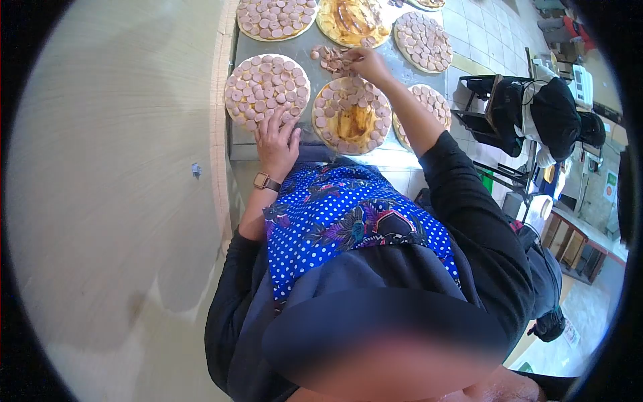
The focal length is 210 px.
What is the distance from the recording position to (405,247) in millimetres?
194

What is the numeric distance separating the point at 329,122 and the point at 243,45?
31.0 cm

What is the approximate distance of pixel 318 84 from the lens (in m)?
0.46

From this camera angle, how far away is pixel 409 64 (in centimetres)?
45.1

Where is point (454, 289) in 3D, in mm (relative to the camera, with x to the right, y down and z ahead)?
(111, 76, 132)

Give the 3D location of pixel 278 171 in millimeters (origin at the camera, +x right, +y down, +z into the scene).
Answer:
(-86, -54, 411)

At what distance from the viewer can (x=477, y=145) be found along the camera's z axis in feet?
4.60

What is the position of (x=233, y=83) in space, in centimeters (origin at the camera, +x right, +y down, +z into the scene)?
(-21.2, -27.6, 40.5)

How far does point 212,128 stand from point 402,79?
0.52 meters

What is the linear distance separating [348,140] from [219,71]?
0.38 meters

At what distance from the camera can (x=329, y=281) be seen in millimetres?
206

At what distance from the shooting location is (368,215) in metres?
0.23

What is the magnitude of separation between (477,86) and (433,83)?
54.86 inches

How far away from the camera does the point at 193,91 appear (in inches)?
11.98

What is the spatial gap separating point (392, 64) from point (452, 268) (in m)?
0.52

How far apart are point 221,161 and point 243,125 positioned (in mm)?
115

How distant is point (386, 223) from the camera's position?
8.57 inches

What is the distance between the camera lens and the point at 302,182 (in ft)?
1.66
